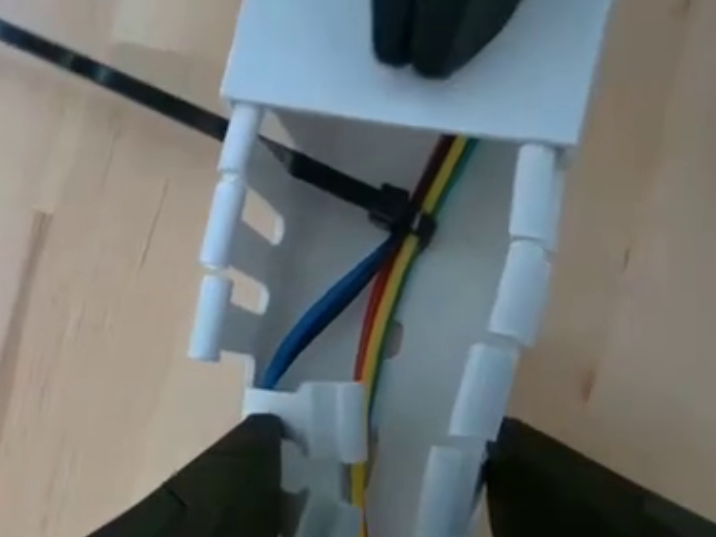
Input: Would you say the end effector should go up or down, in its camera view, to point directly at the black ziptie at pixel <400, 214>?
Output: Shift up, then it points at the black ziptie at pixel <400, 214>.
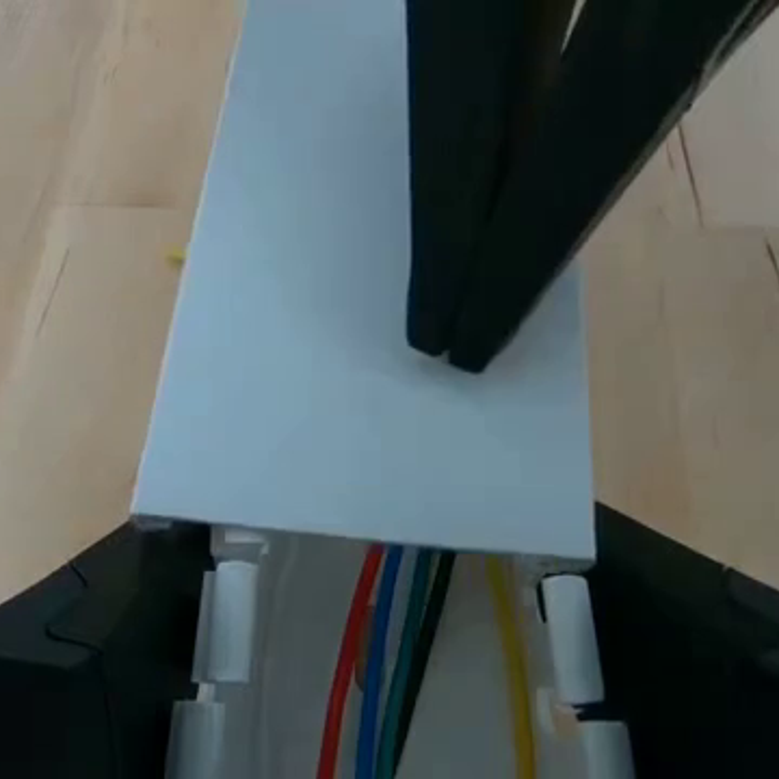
Input: Would you say the end effector should go up or down, in its camera view, to point directly at the flat white cover at pixel <355, 412>?
Output: Shift up, then it points at the flat white cover at pixel <355, 412>.
